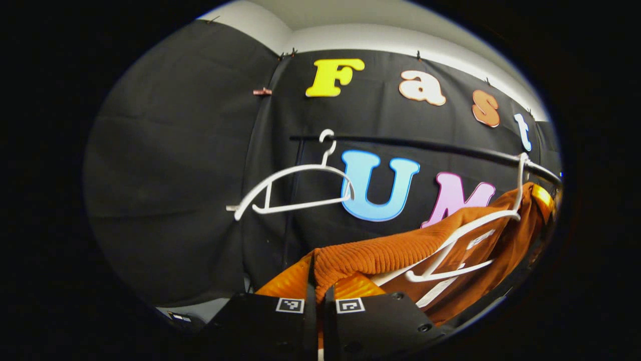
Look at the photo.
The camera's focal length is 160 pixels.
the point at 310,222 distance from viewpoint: 794 millimeters
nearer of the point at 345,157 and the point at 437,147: the point at 437,147
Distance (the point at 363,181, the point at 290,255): 684 millimeters
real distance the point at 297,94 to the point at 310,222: 777 millimeters
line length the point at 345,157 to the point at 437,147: 512 millimeters
